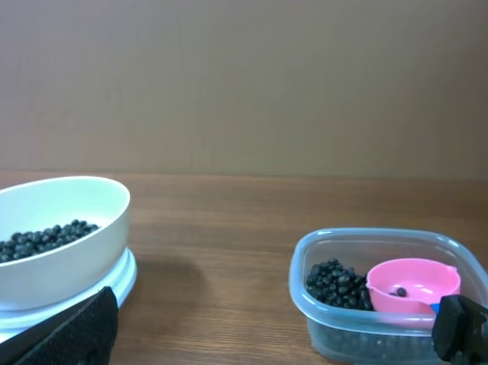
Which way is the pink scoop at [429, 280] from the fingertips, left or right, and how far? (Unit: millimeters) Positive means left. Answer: -135
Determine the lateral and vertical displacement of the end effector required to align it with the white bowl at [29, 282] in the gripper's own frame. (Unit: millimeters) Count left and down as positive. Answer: 198, 106
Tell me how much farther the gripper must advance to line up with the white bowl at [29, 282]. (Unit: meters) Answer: 0.134
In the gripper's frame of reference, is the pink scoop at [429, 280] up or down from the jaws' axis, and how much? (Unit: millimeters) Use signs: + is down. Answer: 136
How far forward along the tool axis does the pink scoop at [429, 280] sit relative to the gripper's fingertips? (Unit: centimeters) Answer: 17.5
